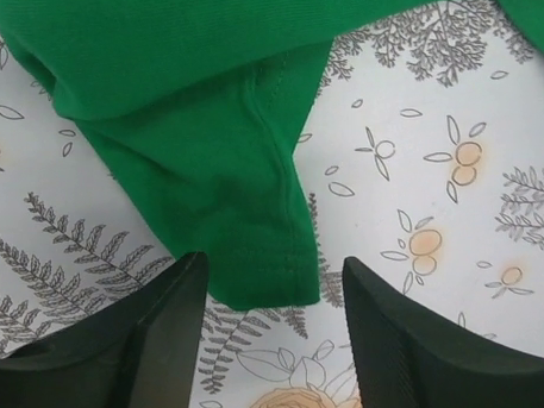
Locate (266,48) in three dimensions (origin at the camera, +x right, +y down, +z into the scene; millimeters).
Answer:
(-2, -40, 120)

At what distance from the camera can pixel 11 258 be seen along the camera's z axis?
0.162 meters

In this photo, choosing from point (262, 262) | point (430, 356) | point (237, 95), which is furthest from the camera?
point (262, 262)

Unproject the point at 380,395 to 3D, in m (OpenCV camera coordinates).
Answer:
(0.022, 0.038, 0.092)

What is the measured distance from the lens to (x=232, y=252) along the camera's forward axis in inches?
6.45

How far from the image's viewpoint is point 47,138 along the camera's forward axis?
14.9cm

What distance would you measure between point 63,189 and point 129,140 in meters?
0.036

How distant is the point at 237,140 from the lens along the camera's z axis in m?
0.142

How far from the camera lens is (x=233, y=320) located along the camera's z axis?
180 mm

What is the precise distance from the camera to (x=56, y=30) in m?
0.101

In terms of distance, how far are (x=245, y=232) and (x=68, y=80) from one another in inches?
3.02

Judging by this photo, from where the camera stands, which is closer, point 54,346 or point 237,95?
point 54,346

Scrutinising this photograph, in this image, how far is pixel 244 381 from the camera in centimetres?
19.1

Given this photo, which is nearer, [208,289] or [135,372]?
[135,372]

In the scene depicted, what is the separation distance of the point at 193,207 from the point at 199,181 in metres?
0.012

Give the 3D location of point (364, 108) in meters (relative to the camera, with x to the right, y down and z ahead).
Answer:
(0.031, -0.032, 0.158)

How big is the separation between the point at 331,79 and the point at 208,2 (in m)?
0.056

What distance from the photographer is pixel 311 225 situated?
0.163 m

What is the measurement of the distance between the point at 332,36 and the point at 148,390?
4.00 inches

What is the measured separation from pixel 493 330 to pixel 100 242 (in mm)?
163

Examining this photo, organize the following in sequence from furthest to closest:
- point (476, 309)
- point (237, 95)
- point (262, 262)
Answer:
point (476, 309)
point (262, 262)
point (237, 95)

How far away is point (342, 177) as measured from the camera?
165 millimetres

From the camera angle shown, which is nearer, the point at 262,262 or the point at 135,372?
the point at 135,372
